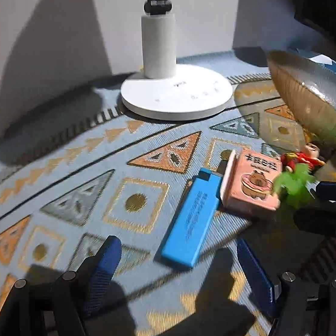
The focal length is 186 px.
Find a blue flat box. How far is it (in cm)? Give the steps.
Pixel: (191, 223)
Opposite edges: (180, 210), (209, 225)
Apparent span = √((209 - 180)² + (225 - 210)²) = 33 px
Physical span ≈ 2.3 cm
Distance = focal length × physical span / apparent span = 186 × 2.3 / 33 = 13.0 cm
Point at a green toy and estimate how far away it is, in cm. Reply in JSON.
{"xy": [295, 185], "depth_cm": 12.4}
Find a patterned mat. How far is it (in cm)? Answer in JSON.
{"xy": [137, 174], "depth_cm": 16.3}
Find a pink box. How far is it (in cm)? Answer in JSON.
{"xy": [252, 184], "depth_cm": 13.5}
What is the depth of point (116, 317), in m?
0.100
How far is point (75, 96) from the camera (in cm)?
24.0
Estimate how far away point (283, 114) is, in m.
0.225
